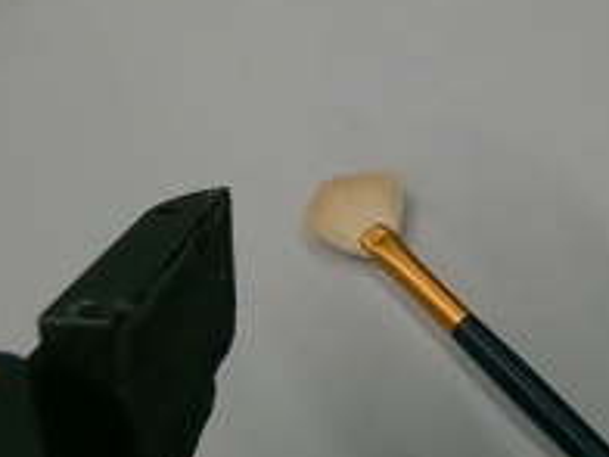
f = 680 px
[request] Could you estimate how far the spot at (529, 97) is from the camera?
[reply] 20.0 centimetres.
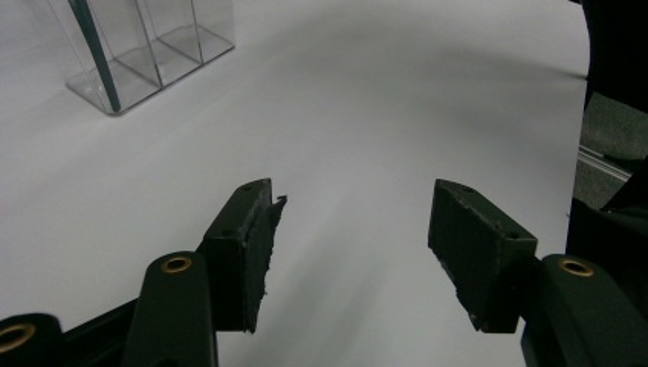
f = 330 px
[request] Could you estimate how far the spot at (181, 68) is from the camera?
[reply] 26.1 centimetres.
